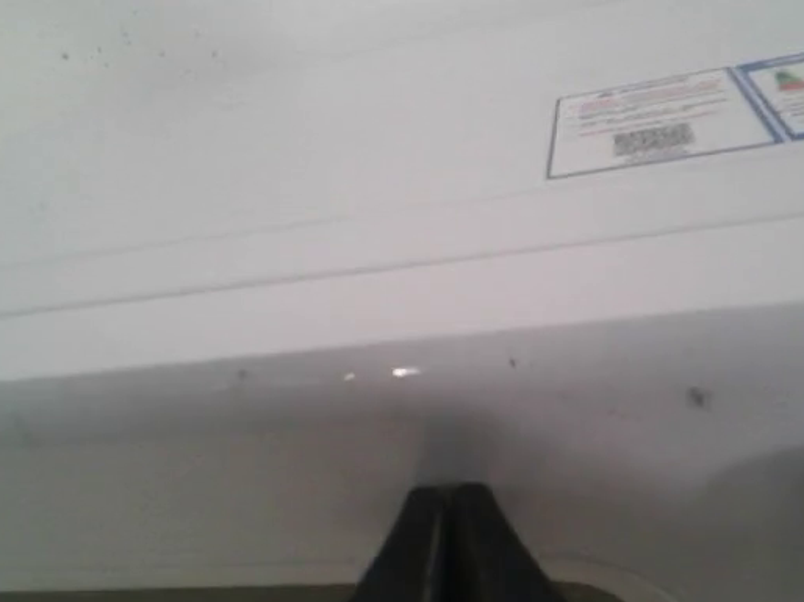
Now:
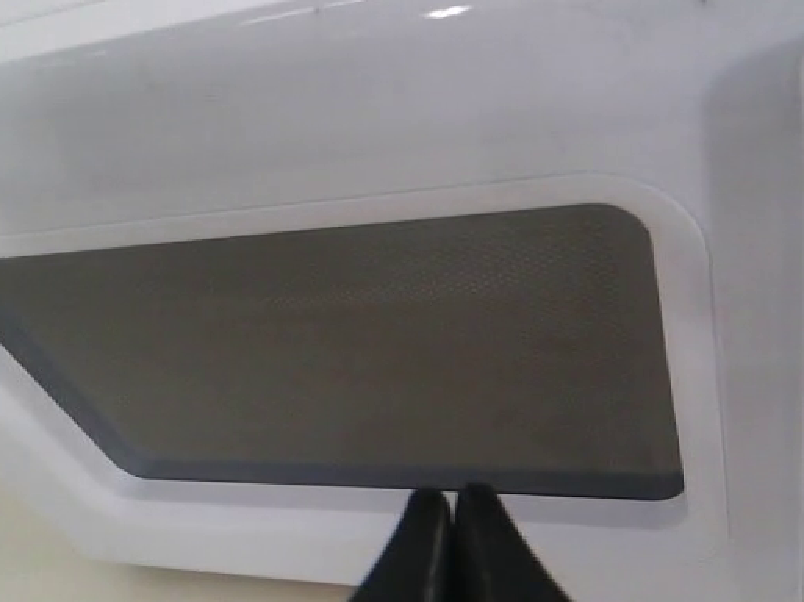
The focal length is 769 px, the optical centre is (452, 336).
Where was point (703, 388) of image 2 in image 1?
out of view
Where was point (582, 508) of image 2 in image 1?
out of view
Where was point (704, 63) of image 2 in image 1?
[703, 463]
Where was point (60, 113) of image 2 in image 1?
out of view
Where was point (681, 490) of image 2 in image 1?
out of view
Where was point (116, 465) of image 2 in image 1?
out of view
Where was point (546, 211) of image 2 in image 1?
hidden
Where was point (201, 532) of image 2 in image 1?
out of view
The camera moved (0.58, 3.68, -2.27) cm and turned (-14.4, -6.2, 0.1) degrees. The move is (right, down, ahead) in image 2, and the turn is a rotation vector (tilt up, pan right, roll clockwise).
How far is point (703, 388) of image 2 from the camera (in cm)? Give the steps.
Same point in image 1: out of view, so can't triangulate
Depth ≈ 18.8 cm
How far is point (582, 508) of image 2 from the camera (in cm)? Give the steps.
Same point in image 1: out of view, so can't triangulate
Depth ≈ 25.5 cm
